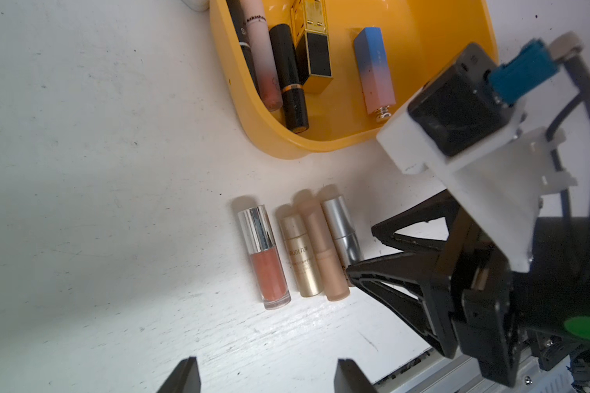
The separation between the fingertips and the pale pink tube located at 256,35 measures 221 millimetres.
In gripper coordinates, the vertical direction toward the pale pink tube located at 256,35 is up.
